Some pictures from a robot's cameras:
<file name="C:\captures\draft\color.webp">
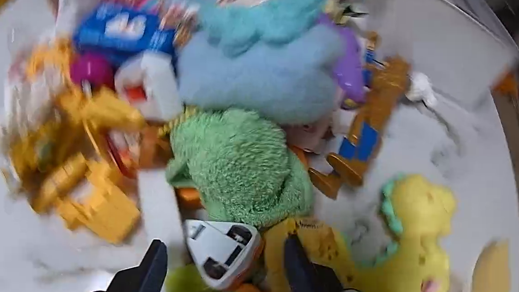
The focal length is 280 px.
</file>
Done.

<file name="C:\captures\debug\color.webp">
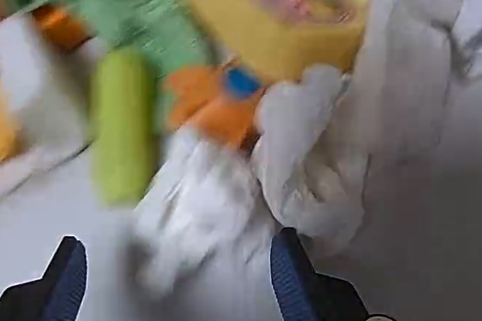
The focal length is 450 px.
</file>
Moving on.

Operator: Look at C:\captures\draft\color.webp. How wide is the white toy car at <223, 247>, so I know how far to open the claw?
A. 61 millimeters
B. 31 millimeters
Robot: B.
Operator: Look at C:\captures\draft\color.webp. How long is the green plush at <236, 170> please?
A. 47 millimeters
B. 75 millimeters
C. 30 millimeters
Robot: B.
